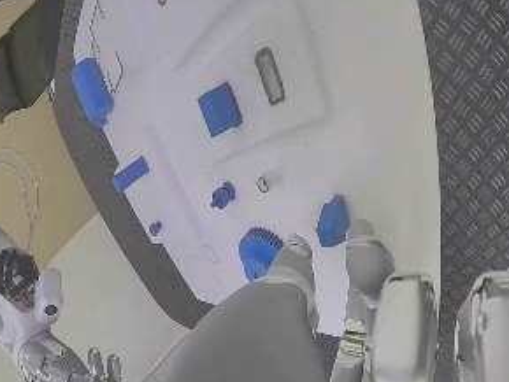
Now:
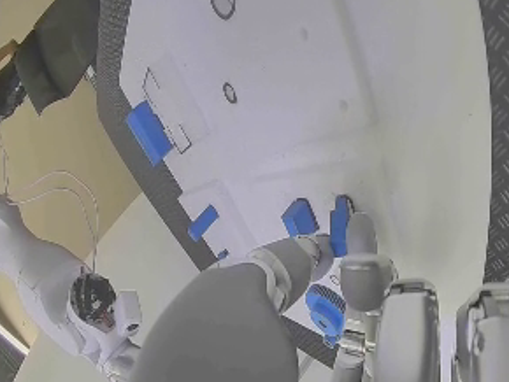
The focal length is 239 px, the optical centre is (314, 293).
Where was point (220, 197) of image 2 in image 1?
[149, 139]
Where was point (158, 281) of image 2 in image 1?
[108, 310]
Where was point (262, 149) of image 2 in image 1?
[186, 43]
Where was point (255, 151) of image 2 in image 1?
[180, 51]
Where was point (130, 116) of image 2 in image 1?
[77, 72]
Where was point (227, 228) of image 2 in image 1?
[156, 183]
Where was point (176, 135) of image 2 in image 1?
[111, 69]
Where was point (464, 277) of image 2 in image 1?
[414, 114]
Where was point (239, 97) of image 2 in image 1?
out of view
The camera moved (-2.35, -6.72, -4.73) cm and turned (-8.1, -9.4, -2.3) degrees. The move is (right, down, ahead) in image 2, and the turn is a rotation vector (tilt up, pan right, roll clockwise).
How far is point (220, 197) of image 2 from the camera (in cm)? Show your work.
Same point in image 1: (149, 139)
Lens distortion: too large to triangulate
Estimated depth ≈ 22.6 cm
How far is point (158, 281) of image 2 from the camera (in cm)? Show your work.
Same point in image 1: (108, 310)
Lens distortion: too large to triangulate
Estimated depth ≈ 122.6 cm
